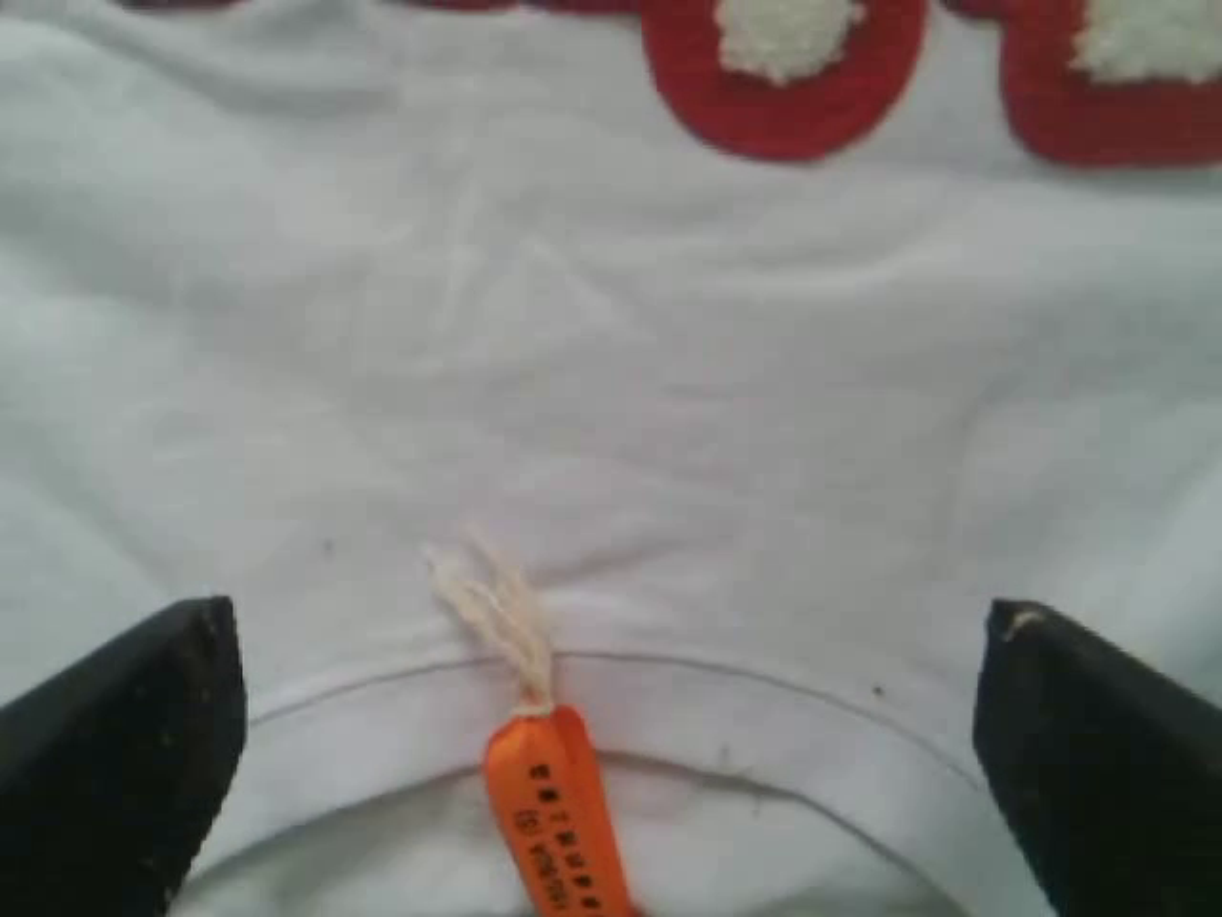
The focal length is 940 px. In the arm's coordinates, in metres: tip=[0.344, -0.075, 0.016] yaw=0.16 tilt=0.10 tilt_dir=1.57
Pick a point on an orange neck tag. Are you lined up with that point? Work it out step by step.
Orange neck tag: at (541, 763)
Where the gripper would land: (614, 561)
Error right in the picture ~ -0.011 m
Error up in the picture ~ -0.025 m
Picture right, in the arm's axes = (cos(yaw), sin(yaw)) = (cos(0.16), sin(0.16)) = (0.987, 0.159)
Picture up, in the arm's axes = (-sin(yaw), cos(yaw)) = (-0.159, 0.987)
Move = error right * picture right + error up * picture up = -0.011 * (0.987, 0.159) + (-0.025) * (-0.159, 0.987) = (-0.007, -0.026) m
Goal = tip + move = (0.344, -0.075) + (-0.007, -0.026) = (0.337, -0.101) m
Length of the move = sqrt((-0.007)**2 + (-0.026)**2) = 0.027 m
Lined up (within 0.02 m)? 0.027 >= 0.02, so no
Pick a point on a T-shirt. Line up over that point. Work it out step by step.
T-shirt: at (371, 277)
Where the gripper would land: (614, 561)
Error right in the picture ~ -0.037 m
Error up in the picture ~ 0.045 m
Picture right, in the arm's axes = (cos(yaw), sin(yaw)) = (cos(0.16), sin(0.16)) = (0.987, 0.159)
Picture up, in the arm's axes = (-sin(yaw), cos(yaw)) = (-0.159, 0.987)
Move = error right * picture right + error up * picture up = -0.037 * (0.987, 0.159) + 0.045 * (-0.159, 0.987) = (-0.044, 0.039) m
Goal = tip + move = (0.344, -0.075) + (-0.044, 0.039) = (0.300, -0.036) m
Length of the move = sqrt((-0.044)**2 + 0.039**2) = 0.059 m
Lined up before moving (within 0.02 m)? 0.059 >= 0.02, so no
